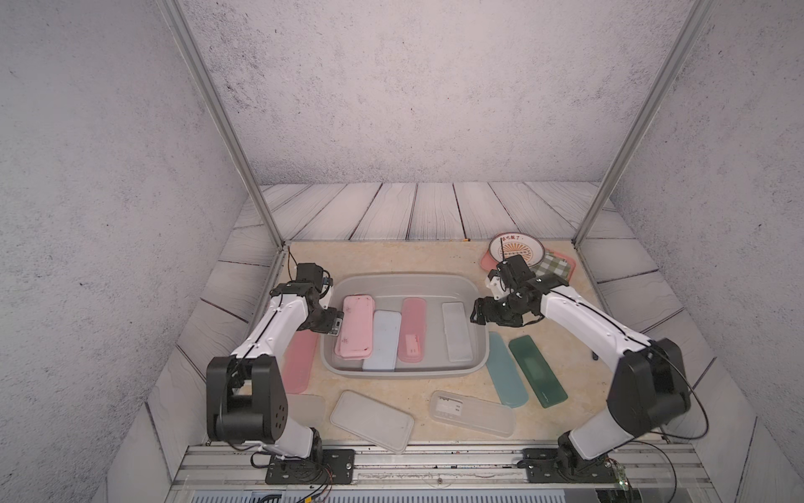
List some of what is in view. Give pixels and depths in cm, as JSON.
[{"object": "dark green pencil case", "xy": [550, 392], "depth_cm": 83.9}, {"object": "aluminium front rail", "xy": [472, 472], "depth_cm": 74.1}, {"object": "grey flat pencil case", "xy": [390, 427], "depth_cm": 78.2}]
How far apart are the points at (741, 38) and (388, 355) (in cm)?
106.1
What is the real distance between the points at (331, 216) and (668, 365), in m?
1.041
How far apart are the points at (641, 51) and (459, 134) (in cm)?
48.0
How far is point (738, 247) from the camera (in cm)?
65.6
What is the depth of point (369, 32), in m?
0.760
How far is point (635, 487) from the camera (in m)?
0.718
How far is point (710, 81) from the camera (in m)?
0.712
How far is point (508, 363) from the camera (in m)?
0.914
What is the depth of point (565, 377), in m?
0.900
